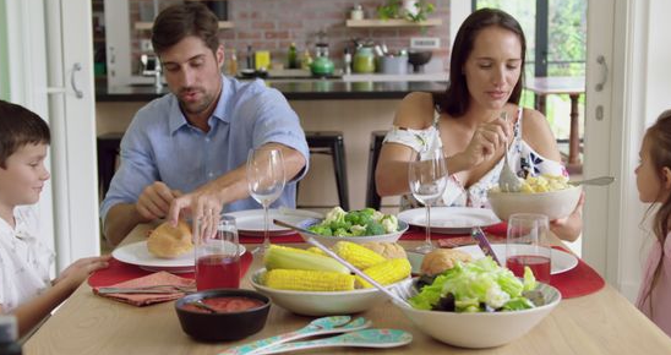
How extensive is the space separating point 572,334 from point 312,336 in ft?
1.24

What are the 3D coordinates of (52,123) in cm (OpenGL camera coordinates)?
(-115, 22, -377)

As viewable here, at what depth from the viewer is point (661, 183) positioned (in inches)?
78.5

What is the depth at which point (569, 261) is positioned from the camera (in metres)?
1.72

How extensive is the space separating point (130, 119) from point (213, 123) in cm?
246

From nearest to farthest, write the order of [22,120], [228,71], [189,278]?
[189,278]
[22,120]
[228,71]

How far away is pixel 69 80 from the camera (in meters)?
3.74

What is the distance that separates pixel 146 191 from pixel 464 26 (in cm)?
103

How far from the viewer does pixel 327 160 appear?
501 centimetres

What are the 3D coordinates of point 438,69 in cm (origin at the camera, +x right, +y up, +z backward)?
(86, 90, -768)

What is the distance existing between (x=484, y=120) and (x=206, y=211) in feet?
3.74

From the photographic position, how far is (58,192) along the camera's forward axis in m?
3.82

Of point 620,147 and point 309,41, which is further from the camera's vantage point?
point 309,41

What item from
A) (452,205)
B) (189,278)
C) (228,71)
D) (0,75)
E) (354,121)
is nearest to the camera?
(189,278)

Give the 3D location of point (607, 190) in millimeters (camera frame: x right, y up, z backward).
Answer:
(1142, -54, -3895)

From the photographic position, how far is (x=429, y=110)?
107 inches

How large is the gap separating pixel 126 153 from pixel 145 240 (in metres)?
0.62

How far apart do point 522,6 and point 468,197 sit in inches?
287

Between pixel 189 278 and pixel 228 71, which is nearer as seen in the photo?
pixel 189 278

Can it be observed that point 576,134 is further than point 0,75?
Yes

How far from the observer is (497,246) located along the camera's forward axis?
6.02 feet

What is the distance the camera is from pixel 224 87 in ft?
8.65

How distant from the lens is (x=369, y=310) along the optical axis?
147 cm
